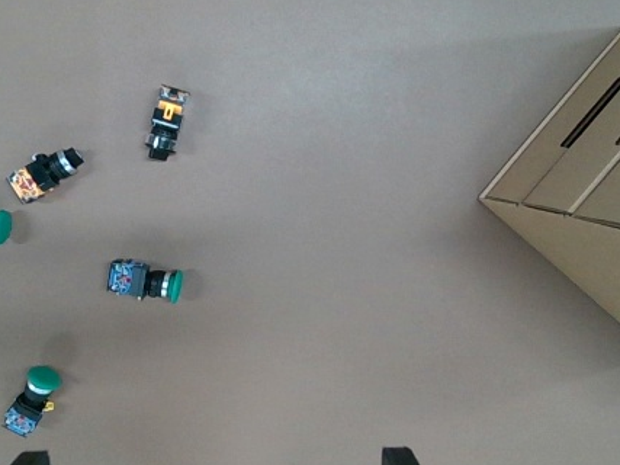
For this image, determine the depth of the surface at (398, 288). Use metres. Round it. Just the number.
0.67

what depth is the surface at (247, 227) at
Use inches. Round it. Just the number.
25

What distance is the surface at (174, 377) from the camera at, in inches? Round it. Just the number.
26

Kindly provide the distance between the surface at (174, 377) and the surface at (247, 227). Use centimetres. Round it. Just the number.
20

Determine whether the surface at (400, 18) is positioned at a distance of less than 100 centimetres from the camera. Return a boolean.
true

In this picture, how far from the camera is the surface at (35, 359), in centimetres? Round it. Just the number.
62

